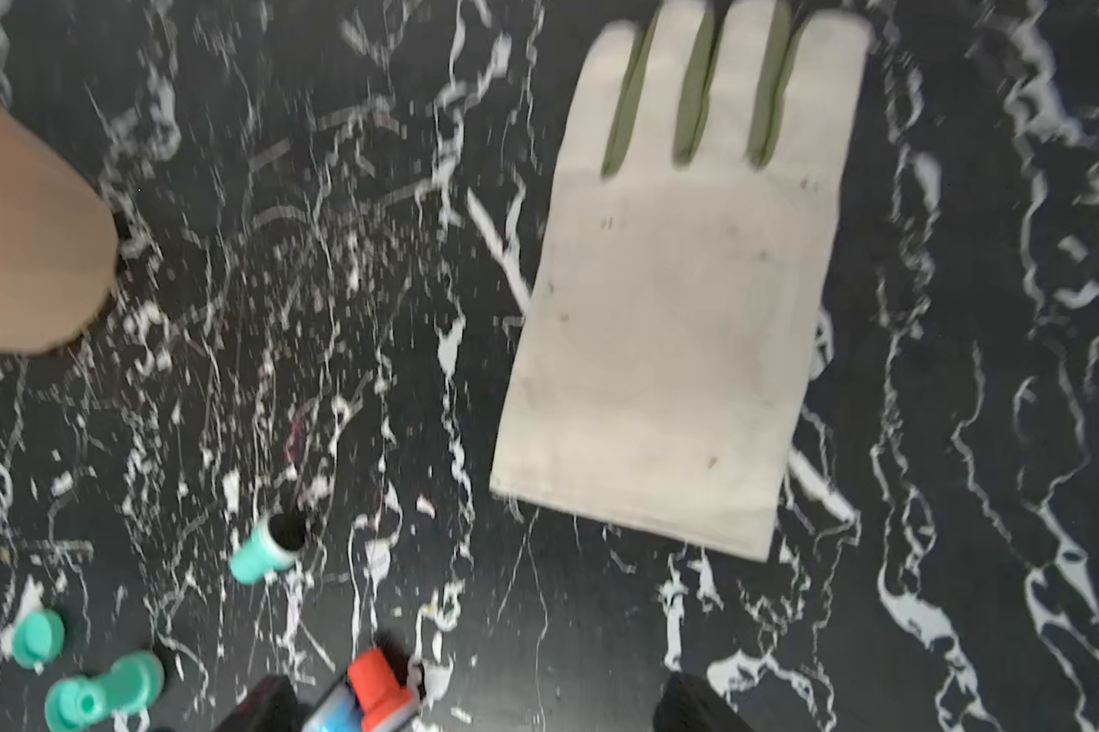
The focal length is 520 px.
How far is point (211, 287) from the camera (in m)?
0.301
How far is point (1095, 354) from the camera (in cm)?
21.8
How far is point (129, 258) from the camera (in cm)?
31.5
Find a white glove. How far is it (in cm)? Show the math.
Location: (667, 338)
Opposite edges: (547, 228), (821, 288)
Apparent size = √((821 − 547)² + (288 − 228)²) = 280 px
Actual size ≈ 12.9 cm
Depth = focal length × actual size ÷ apparent size = 520 × 12.9 ÷ 280 = 24.0 cm
